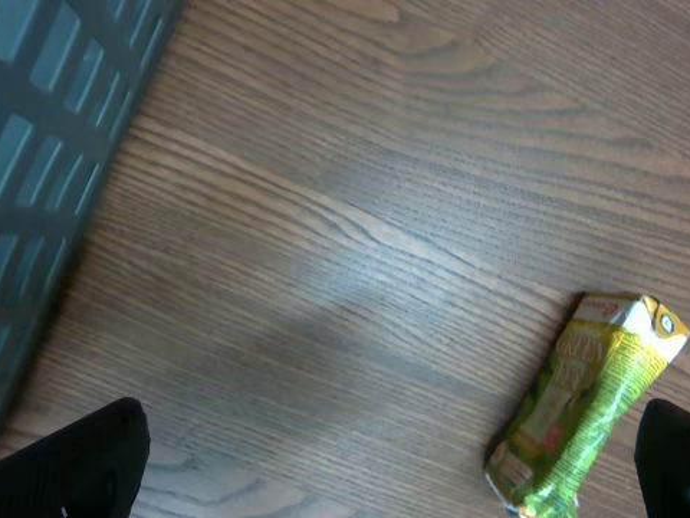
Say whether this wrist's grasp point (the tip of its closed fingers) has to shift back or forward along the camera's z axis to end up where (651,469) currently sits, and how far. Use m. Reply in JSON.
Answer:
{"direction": "back", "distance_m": 0.017}

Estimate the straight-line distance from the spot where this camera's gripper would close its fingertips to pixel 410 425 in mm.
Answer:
193

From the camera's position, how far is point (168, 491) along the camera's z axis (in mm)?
262

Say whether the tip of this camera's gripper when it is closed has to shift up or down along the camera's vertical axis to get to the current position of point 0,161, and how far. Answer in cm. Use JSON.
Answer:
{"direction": "up", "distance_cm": 6.2}

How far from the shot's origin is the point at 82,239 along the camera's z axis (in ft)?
0.854

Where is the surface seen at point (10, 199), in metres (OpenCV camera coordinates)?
(-0.106, -0.019, 0.157)

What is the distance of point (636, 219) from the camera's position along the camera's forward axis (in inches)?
11.42

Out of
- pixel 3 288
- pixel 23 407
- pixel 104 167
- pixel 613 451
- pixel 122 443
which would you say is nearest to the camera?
pixel 122 443

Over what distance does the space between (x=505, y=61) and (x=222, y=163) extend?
7.24 inches

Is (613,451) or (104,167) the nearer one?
(104,167)

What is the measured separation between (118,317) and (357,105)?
0.583 feet

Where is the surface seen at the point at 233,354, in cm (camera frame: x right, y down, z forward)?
(-6.1, 5.3, 26.6)

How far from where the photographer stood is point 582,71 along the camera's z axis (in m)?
0.289

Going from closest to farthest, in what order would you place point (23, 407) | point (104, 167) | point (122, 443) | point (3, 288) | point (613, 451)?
point (122, 443)
point (3, 288)
point (104, 167)
point (23, 407)
point (613, 451)

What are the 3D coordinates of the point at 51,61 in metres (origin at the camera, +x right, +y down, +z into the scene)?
(-0.088, -0.059, 0.147)

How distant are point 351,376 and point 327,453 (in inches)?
1.82

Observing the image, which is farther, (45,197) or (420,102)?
(420,102)

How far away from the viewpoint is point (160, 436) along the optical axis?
0.859 ft

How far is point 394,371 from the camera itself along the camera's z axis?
274 mm

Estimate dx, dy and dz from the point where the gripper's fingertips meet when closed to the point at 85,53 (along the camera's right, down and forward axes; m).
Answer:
(-0.094, -0.103, 0.069)

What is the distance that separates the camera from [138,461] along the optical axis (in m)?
0.098

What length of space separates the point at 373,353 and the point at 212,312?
0.307 feet

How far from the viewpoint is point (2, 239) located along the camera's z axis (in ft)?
0.532

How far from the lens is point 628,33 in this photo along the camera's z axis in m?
0.293

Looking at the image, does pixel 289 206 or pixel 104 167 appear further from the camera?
pixel 289 206

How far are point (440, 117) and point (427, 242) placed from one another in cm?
7.7

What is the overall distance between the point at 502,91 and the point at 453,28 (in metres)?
0.049
